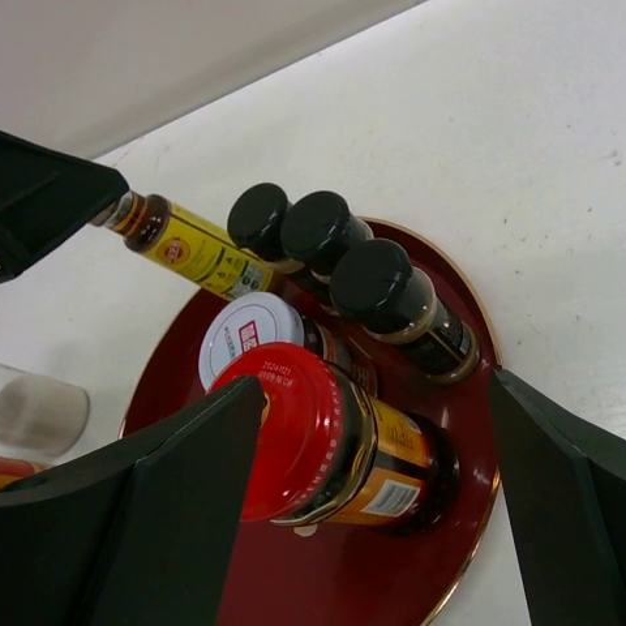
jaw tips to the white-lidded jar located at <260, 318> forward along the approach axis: 8.9 centimeters
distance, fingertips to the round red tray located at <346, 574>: 19.0 centimeters
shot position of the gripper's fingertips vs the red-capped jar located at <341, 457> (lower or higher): higher
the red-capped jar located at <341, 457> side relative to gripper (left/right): left
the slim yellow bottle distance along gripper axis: 14.5 centimeters
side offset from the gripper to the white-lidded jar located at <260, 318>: 6.2 centimeters to the left
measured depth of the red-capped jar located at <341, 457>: 17.8 centimeters
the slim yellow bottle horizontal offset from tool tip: 12.5 centimeters to the left
